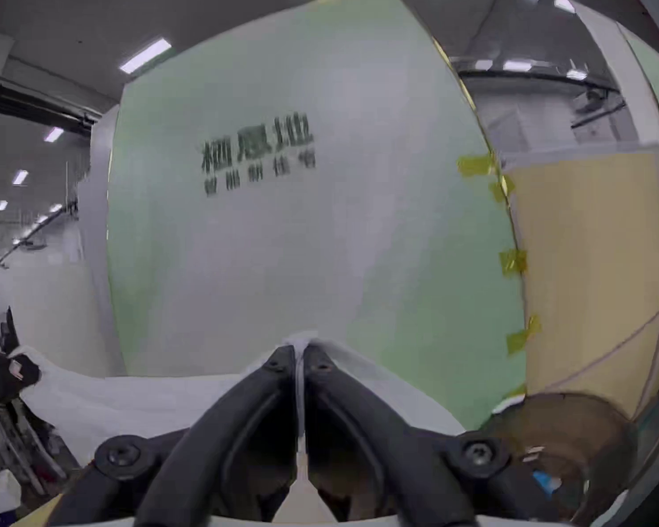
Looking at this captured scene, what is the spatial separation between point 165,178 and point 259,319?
0.486 m

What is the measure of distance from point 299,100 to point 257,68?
199mm

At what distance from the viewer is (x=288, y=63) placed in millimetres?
560

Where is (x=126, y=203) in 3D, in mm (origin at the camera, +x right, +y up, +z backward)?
(-641, 177, -609)

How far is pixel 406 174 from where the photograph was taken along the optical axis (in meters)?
0.528

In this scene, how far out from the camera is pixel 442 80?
0.513 metres

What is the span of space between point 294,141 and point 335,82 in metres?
0.208

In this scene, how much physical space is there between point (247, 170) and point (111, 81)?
589.0 centimetres

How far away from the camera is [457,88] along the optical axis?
508mm

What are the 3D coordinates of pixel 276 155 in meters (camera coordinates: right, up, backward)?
(-0.125, 0.261, -0.561)

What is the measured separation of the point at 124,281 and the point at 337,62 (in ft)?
2.985

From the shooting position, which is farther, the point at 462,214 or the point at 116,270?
the point at 116,270

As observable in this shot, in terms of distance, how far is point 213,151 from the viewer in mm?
580

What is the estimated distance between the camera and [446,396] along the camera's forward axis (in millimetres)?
509

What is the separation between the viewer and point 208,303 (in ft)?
1.884

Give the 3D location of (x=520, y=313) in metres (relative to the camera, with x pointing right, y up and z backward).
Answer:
(0.458, -0.129, -0.492)

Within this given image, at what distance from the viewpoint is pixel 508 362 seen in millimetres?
493

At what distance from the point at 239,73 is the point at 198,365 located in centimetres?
84.6

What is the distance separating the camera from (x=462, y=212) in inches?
20.19
